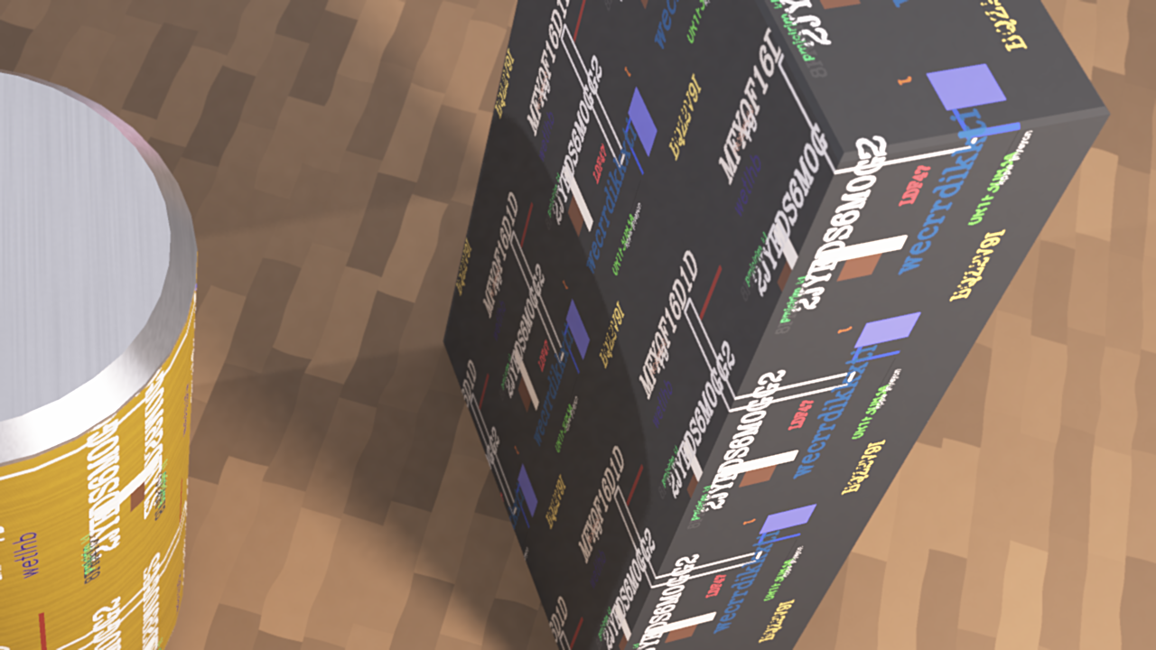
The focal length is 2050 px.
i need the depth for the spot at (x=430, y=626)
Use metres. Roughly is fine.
0.40 meters
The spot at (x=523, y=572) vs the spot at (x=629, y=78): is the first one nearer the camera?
no
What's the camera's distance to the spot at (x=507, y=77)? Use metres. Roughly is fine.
0.36 meters
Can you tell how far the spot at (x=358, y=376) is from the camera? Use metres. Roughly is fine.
0.43 meters
